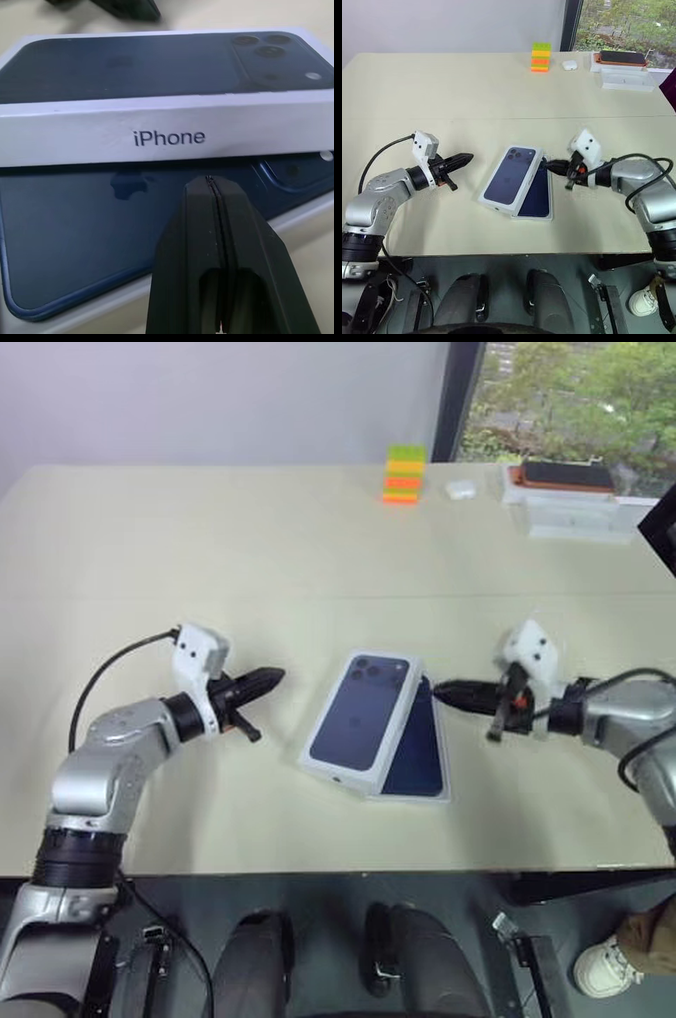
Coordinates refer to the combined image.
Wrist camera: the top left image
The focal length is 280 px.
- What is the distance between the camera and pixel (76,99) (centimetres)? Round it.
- 11 cm
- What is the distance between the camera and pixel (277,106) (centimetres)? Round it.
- 11 cm
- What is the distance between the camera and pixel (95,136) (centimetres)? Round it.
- 11 cm
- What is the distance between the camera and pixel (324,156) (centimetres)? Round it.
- 12 cm
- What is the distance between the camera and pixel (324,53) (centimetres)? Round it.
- 14 cm
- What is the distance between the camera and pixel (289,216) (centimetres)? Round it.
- 11 cm
